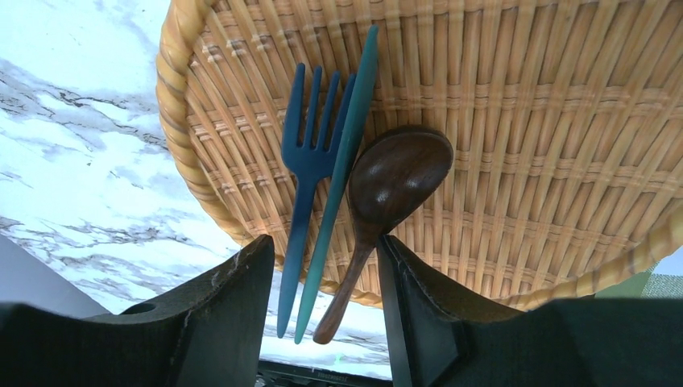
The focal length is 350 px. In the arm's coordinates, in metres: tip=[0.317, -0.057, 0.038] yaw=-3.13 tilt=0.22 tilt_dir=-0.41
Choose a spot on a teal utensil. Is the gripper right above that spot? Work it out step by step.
Teal utensil: pixel (362, 97)
Spot straight below the gripper: (328, 241)
Offset right in the image ~ 0.012 m
Offset up in the image ~ 0.068 m
Image right, in the arm's axes = (cos(yaw), sin(yaw)) = (cos(-3.13), sin(-3.13)) = (-1.000, -0.012)
Image up, in the arm's axes = (-sin(yaw), cos(yaw)) = (0.012, -1.000)
Move = offset right * image right + offset up * image up = 0.012 * (-1.000, -0.012) + 0.068 * (0.012, -1.000) = (-0.011, -0.068) m
Goal = tip + move = (0.317, -0.057) + (-0.011, -0.068) = (0.306, -0.125) m
Length of the move = sqrt((-0.011)**2 + (-0.068)**2) = 0.069 m
Lined up (within 0.02 m)? 0.069 >= 0.02, so no
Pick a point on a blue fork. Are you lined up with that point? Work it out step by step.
Blue fork: pixel (309, 159)
Spot straight below the gripper: (328, 241)
Offset right in the image ~ -0.006 m
Offset up in the image ~ 0.043 m
Image right, in the arm's axes = (cos(yaw), sin(yaw)) = (cos(-3.13), sin(-3.13)) = (-1.000, -0.012)
Image up, in the arm's axes = (-sin(yaw), cos(yaw)) = (0.012, -1.000)
Move = offset right * image right + offset up * image up = -0.006 * (-1.000, -0.012) + 0.043 * (0.012, -1.000) = (0.007, -0.043) m
Goal = tip + move = (0.317, -0.057) + (0.007, -0.043) = (0.324, -0.100) m
Length of the move = sqrt(0.007**2 + (-0.043)**2) = 0.044 m
Lined up (within 0.02 m)? 0.044 >= 0.02, so no
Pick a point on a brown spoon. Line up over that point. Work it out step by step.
Brown spoon: pixel (404, 163)
Spot straight below the gripper: (328, 241)
Offset right in the image ~ 0.027 m
Offset up in the image ~ 0.048 m
Image right, in the arm's axes = (cos(yaw), sin(yaw)) = (cos(-3.13), sin(-3.13)) = (-1.000, -0.012)
Image up, in the arm's axes = (-sin(yaw), cos(yaw)) = (0.012, -1.000)
Move = offset right * image right + offset up * image up = 0.027 * (-1.000, -0.012) + 0.048 * (0.012, -1.000) = (-0.026, -0.048) m
Goal = tip + move = (0.317, -0.057) + (-0.026, -0.048) = (0.291, -0.105) m
Length of the move = sqrt((-0.026)**2 + (-0.048)**2) = 0.055 m
Already lined up (within 0.02 m)? 0.055 >= 0.02, so no
